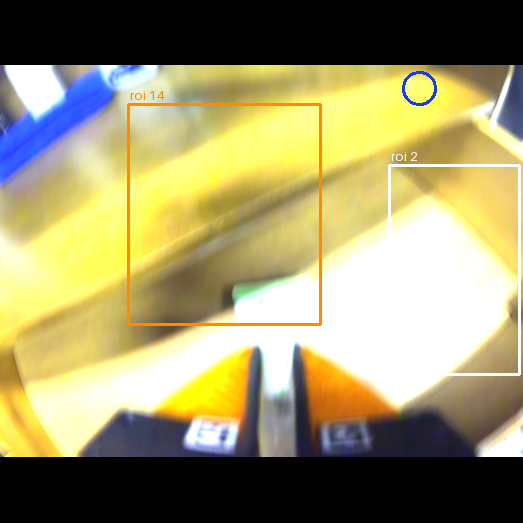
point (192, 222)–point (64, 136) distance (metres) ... 0.194
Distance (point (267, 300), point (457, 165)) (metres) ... 0.190
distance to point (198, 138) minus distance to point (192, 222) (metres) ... 0.029
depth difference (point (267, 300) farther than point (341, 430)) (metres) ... 0.124
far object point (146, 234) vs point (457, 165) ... point (457, 165)
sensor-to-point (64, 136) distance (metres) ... 0.183
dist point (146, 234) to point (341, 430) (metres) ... 0.108
